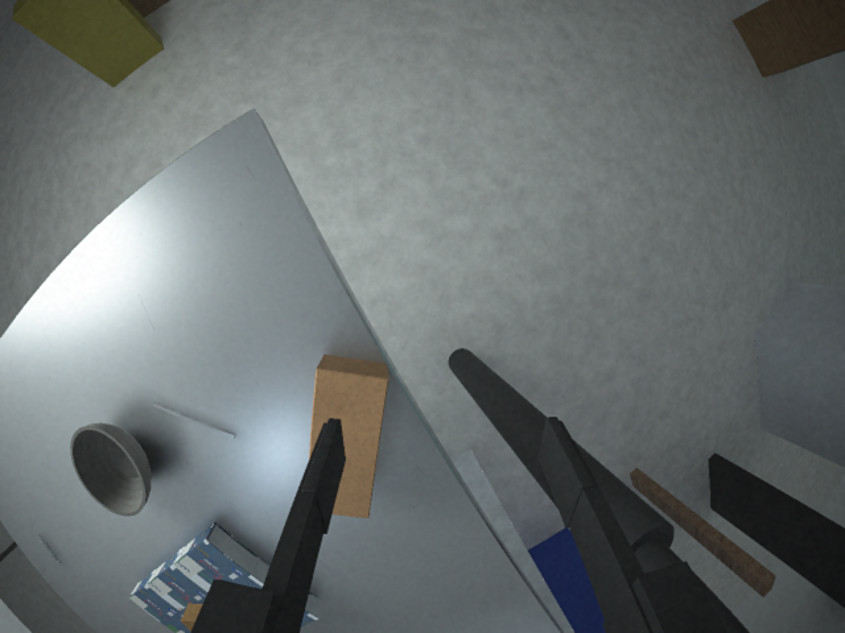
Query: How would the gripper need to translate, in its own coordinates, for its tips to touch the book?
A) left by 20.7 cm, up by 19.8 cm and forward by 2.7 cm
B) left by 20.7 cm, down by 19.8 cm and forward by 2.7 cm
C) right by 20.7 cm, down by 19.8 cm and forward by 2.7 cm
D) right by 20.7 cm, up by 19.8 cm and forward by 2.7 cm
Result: B)
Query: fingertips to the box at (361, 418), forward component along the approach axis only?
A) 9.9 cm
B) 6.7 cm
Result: B)
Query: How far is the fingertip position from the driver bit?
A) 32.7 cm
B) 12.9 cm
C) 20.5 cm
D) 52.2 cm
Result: C)
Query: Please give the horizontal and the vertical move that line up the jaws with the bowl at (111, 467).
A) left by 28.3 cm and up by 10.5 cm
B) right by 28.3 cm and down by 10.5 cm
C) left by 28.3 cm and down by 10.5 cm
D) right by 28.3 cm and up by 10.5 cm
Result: C)
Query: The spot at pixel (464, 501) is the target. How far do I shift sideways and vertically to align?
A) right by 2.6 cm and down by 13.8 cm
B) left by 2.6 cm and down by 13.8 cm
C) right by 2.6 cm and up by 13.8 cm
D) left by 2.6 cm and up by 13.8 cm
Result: A)
